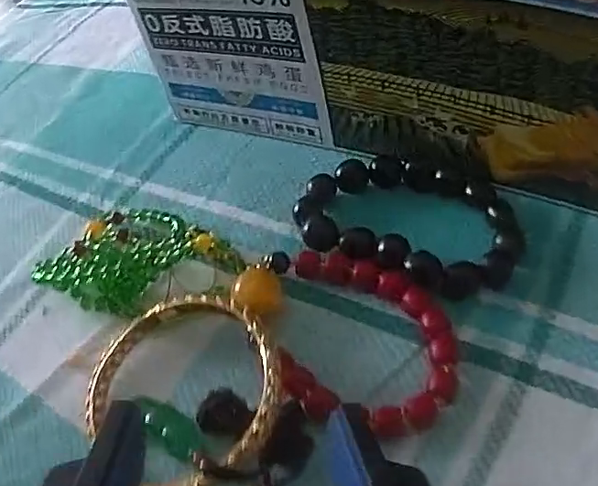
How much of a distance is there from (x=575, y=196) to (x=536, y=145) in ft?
0.09

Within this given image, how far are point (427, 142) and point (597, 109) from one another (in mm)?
68

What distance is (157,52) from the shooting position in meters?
0.23

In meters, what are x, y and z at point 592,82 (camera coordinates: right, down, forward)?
(0.092, -0.050, 0.153)

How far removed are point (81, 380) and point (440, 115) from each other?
6.21 inches

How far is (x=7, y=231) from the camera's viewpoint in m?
0.24

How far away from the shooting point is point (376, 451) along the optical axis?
3.86 inches

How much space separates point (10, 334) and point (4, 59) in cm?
26.9

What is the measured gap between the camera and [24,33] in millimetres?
394

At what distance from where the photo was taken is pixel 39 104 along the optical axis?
0.31 meters

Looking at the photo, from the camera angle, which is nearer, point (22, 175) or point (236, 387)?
point (236, 387)

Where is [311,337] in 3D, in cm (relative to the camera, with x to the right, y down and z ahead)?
(0.4, 3.0, 17.9)

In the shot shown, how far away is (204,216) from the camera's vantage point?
0.22 m

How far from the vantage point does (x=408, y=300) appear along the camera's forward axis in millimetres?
174

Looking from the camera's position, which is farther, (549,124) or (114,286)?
(114,286)

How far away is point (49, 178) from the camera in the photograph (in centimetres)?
25.9

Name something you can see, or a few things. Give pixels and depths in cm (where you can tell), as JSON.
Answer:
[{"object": "open cardboard box", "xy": [482, 91], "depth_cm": 17.7}, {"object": "green bead strand", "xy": [115, 261]}, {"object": "gold bangle", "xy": [189, 383]}, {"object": "black bead bracelet", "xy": [408, 229]}, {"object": "green charm", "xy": [175, 429], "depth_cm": 15.7}, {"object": "red bead bracelet", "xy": [390, 347]}]

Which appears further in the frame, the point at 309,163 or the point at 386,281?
the point at 309,163
